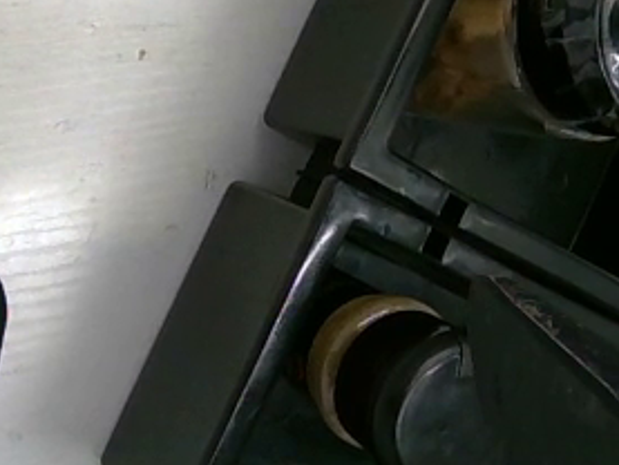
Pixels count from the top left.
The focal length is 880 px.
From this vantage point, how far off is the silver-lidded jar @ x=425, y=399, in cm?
Its depth is about 19.8 cm.

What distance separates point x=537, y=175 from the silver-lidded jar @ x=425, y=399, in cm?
Just about 16.4 cm.

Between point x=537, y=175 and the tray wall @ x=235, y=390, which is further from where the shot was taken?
Point x=537, y=175, I'd say.

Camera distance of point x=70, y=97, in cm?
Close to 25.3 cm.

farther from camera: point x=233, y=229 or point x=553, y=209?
point x=553, y=209

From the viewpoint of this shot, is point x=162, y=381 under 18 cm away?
no

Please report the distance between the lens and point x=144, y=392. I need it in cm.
About 27.0 cm from the camera.

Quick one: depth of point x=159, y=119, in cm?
26.7 cm from the camera.

